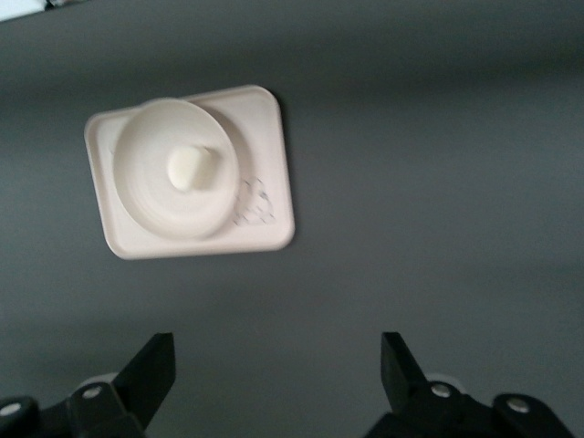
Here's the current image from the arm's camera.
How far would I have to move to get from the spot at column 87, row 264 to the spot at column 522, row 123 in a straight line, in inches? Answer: roughly 26 in
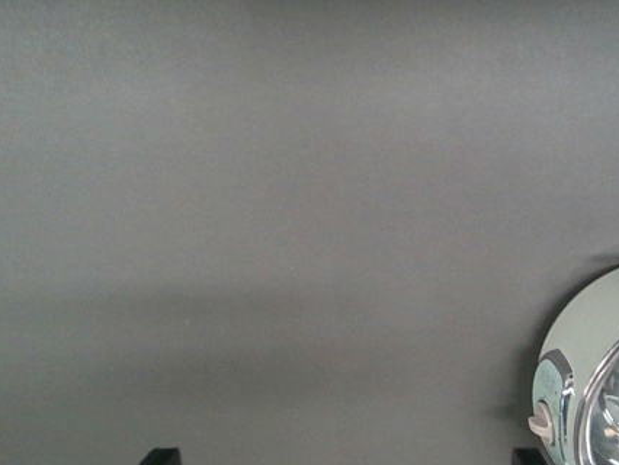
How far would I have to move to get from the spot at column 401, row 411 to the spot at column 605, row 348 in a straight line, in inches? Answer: roughly 9 in
